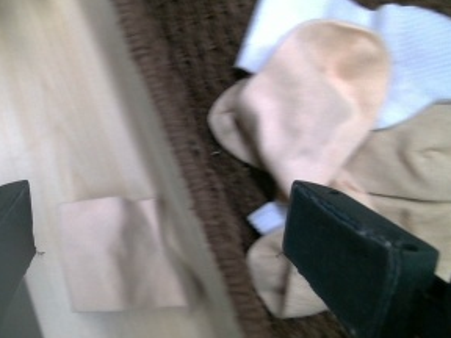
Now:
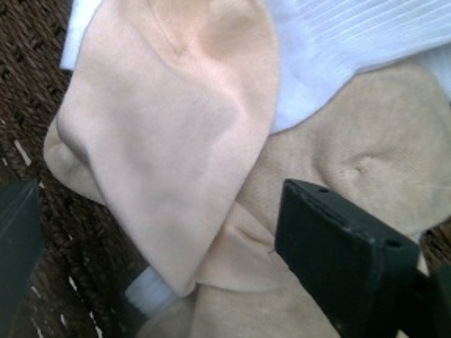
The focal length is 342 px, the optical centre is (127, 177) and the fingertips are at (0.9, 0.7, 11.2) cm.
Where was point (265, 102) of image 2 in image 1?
[373, 109]
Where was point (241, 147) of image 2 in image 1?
[355, 132]
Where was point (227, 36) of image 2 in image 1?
[357, 67]
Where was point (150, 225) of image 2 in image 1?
[290, 166]
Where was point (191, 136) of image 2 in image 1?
[327, 119]
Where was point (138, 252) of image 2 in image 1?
[271, 186]
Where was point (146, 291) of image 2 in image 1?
[265, 217]
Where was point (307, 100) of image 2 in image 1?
[399, 114]
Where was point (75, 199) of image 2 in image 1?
[220, 153]
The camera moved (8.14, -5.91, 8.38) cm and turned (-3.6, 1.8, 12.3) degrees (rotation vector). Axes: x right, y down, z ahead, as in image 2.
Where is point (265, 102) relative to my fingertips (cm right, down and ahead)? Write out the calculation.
Same point in image 1: (373, 109)
Lens distortion: small
With the camera's turn undone = (373, 109) rotated by (3.6, -1.8, -12.3) degrees = (339, 38)
Parallax in x = 339 - 265 = 74 px
Pixels from centre = 339 - 127 = 212 px
Depth = (focal length * move right - pixels from centre * move ahead) / parallax = (342 * 8.14 - 212 * 8.38) / 74 = (2783.88 - 1776.56) / 74 = 1007.32 / 74 = 13.6 cm
Right of the camera = (x - centre x) * depth / focal length = (265 - 127) * 13.6 / 342 = 5.5 cm
Down from the camera = (y - centre y) * depth / focal length = (102 - 177) * 13.6 / 342 = -3.0 cm
From the fingertips = (right, down, depth) - fingertips = (5.5, -3.0, 13.6) - (0.9, 0.7, 11.2) = (4.6, -3.7, 2.4) cm
Between the fingers? no
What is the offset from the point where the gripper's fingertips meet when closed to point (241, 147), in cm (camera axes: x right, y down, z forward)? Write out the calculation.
Same point in image 1: (355, 132)
Lens distortion: small
With the camera's turn undone = (355, 132) rotated by (3.6, -1.8, -12.3) degrees = (326, 65)
Parallax in x = 326 - 241 = 85 px
Pixels from centre = 326 - 127 = 199 px
Depth = (focal length * move right - pixels from centre * move ahead) / parallax = (342 * 8.14 - 199 * 8.38) / 85 = (2783.88 - 1667.62) / 85 = 1116.26 / 85 = 13.1 cm
Right of the camera = (x - centre x) * depth / focal length = (241 - 127) * 13.1 / 342 = 4.4 cm
Down from the camera = (y - centre y) * depth / focal length = (147 - 177) * 13.1 / 342 = -1.1 cm
From the fingertips = (right, down, depth) - fingertips = (4.4, -1.1, 13.1) - (0.9, 0.7, 11.2) = (3.5, -1.8, 1.9) cm
Between the fingers? no
